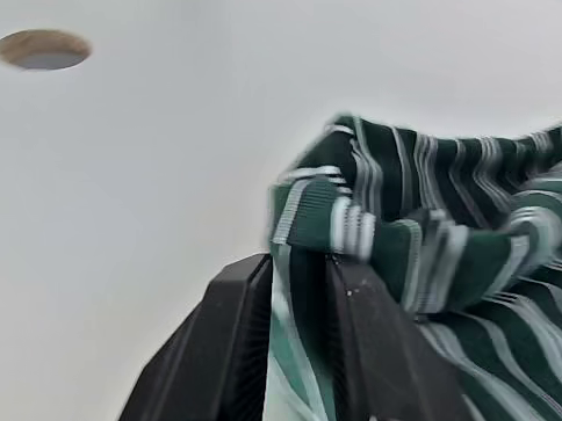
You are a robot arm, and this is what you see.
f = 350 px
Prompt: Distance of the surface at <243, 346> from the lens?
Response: 6.0 centimetres

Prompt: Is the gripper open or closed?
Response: The gripper looks nearly closed, with its jaws close together.

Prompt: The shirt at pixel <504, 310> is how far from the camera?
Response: 12.7 centimetres

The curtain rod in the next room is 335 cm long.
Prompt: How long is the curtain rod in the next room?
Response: 335 cm

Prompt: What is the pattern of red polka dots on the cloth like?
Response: The cloth has no red polka dots; it has white stripes.

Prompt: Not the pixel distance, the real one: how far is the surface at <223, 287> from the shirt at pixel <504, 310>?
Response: 11.5 centimetres

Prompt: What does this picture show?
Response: A black gripper is at a dark green cloth with white stripes, which lies bunched up on a white surface with a round hole in it.

